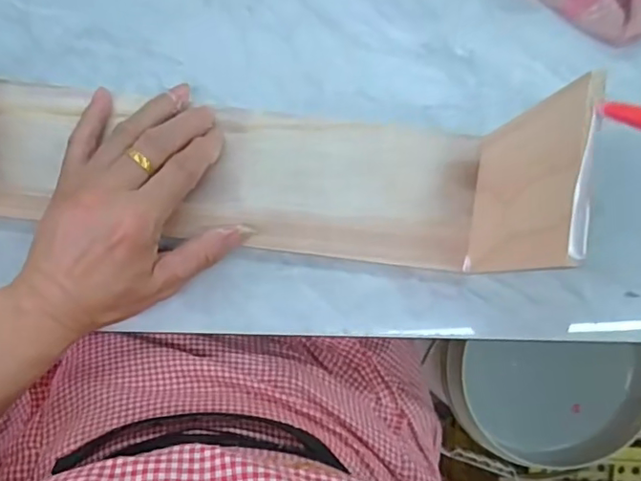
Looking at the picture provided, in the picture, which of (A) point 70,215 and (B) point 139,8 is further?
(B) point 139,8

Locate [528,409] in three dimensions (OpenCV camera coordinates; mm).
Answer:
(273, 226, 752)

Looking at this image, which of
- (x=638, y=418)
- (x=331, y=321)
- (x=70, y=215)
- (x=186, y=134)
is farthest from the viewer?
(x=638, y=418)

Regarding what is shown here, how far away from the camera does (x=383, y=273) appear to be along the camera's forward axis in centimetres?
37.1

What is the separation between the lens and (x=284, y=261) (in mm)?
366

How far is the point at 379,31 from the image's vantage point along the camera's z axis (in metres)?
0.388

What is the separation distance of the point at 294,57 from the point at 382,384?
0.776 ft

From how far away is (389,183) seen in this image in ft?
1.211

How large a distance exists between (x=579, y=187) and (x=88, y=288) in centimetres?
25.3

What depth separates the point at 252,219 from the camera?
36.1cm

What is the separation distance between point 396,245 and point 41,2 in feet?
0.931

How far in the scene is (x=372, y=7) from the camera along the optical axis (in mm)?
388

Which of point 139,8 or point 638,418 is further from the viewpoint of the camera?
point 638,418

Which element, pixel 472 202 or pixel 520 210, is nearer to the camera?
pixel 520 210

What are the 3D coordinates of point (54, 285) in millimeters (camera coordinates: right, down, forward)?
(-152, 25, 299)

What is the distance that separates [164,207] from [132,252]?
0.103 feet

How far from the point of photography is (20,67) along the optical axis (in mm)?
356

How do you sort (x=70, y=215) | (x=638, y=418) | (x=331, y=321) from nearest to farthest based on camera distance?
(x=70, y=215)
(x=331, y=321)
(x=638, y=418)

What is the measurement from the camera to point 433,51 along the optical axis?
0.391 m

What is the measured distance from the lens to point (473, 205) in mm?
375

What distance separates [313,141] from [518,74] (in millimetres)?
142

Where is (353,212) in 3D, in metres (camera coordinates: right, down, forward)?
(0.020, -0.017, 0.369)

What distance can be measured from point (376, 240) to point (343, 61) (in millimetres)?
120
